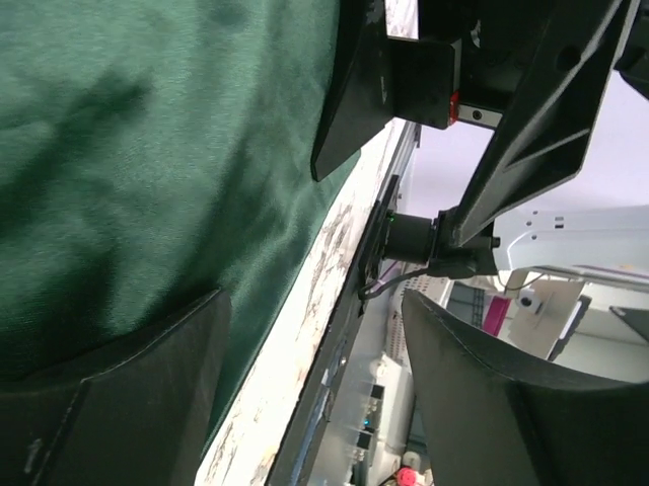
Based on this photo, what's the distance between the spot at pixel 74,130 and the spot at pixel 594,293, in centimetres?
92

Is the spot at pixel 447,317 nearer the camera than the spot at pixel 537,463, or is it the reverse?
spot at pixel 537,463

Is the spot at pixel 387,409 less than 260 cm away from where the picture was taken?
Yep

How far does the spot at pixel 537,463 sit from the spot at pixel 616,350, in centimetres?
370

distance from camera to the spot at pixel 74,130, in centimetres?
8

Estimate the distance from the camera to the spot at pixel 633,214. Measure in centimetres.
39

